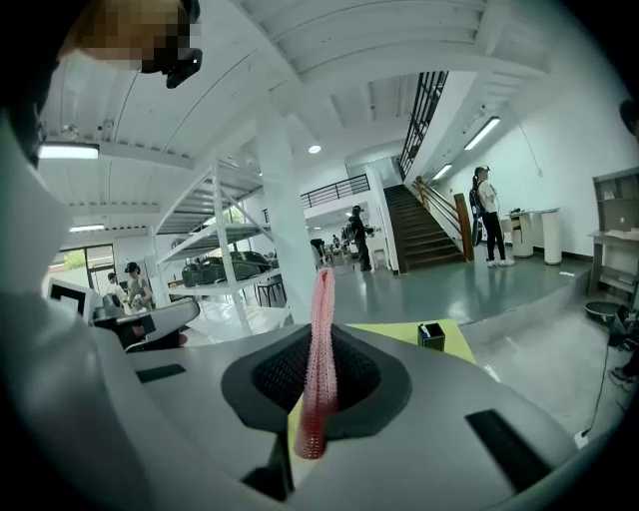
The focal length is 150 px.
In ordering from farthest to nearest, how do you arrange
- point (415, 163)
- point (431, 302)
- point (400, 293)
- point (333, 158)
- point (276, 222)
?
point (333, 158), point (415, 163), point (400, 293), point (431, 302), point (276, 222)

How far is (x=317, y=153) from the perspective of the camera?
244.98 inches

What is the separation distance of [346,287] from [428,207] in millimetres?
3349

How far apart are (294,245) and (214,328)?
1.103 meters

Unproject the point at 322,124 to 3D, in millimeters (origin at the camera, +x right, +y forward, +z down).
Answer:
(62, 4832, -4899)

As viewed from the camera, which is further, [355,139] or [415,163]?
[355,139]

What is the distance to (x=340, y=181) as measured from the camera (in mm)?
6518

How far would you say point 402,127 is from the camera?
475.0 centimetres

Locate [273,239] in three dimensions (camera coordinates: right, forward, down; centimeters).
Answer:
(-39.8, 121.6, -10.4)

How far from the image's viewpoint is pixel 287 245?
118.6 centimetres

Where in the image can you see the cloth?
(322,294)

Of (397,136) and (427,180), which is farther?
(397,136)

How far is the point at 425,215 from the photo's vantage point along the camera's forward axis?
3.582 meters

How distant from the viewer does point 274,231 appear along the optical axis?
1.200 meters

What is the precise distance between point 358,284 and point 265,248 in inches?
220.70

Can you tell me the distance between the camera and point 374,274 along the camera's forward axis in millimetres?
2961

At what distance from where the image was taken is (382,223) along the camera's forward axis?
9.801 feet

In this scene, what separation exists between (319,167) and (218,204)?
701.5 cm
